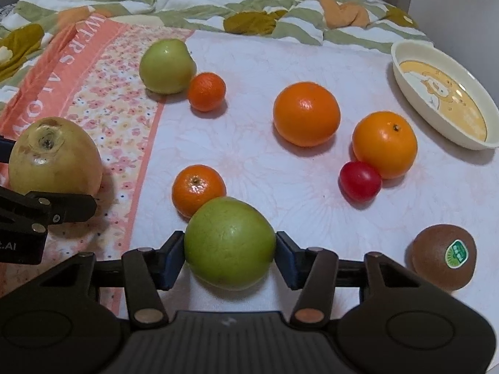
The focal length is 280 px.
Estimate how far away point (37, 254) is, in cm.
9.7
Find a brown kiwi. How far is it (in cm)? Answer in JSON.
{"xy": [443, 250], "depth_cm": 14.1}
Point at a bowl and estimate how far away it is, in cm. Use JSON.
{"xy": [439, 87], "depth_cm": 29.0}
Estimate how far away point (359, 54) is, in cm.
32.3
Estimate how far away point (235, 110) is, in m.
0.250
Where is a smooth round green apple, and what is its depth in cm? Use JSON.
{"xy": [229, 241], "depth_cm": 11.9}
